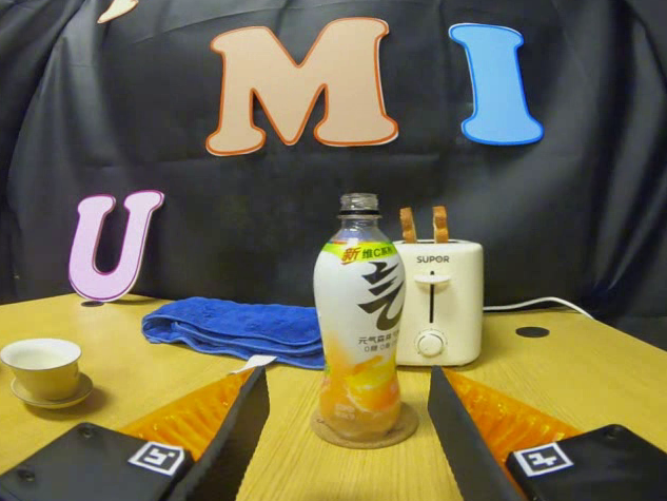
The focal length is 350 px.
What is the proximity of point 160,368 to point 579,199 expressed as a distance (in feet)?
2.617

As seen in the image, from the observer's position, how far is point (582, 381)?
0.946ft

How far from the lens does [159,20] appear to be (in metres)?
0.641

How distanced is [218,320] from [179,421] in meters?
0.469

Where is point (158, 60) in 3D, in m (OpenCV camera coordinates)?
(-0.470, -0.544, 0.663)

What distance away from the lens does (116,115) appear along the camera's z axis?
2.416 ft

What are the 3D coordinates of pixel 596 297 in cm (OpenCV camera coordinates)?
(54.0, 12.4, 54.0)

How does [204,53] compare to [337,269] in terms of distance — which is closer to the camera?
[337,269]

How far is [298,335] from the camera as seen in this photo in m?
0.503

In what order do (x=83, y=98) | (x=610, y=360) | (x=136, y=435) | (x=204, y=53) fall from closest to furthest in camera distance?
(x=136, y=435), (x=610, y=360), (x=204, y=53), (x=83, y=98)

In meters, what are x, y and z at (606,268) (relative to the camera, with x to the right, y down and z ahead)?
(0.554, 0.053, 0.527)

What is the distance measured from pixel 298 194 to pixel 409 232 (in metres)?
0.274

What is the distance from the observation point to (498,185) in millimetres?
595

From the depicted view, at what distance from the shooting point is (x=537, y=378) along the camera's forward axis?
1.068ft

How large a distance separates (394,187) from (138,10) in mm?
1008

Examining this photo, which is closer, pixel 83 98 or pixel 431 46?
pixel 431 46

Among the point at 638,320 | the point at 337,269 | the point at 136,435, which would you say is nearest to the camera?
the point at 136,435

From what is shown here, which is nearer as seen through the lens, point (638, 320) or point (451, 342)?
point (451, 342)

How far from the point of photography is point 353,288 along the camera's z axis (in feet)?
0.700

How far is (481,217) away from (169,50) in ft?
2.892

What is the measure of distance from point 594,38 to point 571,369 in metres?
0.814

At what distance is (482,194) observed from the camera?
0.610m

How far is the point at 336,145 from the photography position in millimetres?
633
